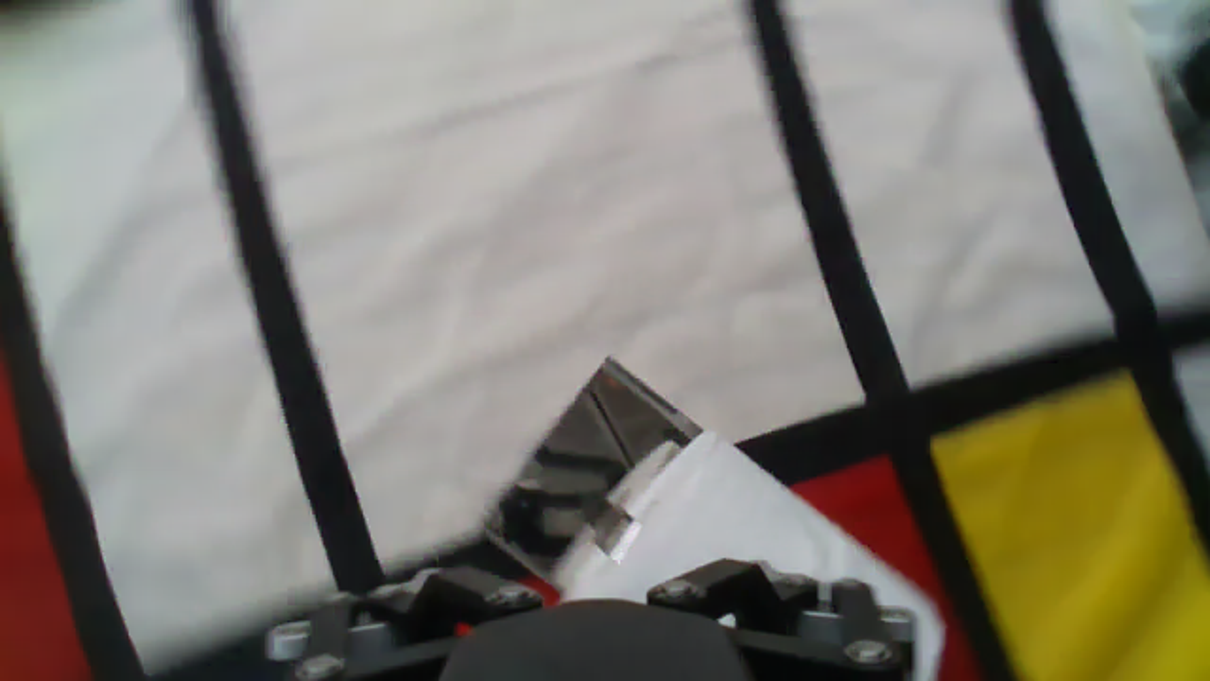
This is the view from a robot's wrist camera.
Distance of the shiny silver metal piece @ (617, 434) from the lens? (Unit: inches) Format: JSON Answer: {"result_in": 15.9}
